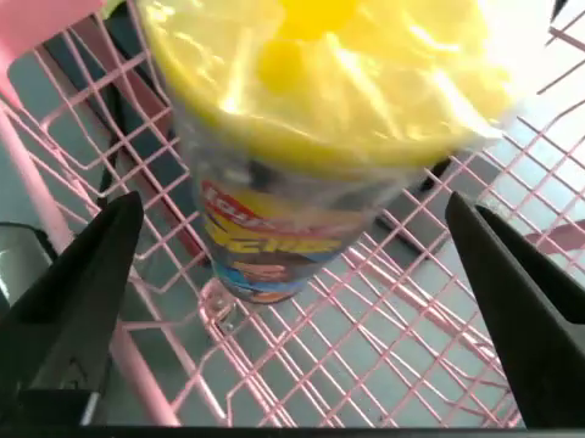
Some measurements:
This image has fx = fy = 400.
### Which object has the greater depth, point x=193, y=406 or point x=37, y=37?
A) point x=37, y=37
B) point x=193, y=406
B

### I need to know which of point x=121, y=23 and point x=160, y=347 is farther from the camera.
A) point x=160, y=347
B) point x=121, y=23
A

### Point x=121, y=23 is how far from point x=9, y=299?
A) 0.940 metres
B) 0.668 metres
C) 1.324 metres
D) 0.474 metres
D

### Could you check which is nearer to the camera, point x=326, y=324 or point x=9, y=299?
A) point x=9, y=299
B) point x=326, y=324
A

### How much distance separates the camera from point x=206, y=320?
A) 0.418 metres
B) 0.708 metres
B

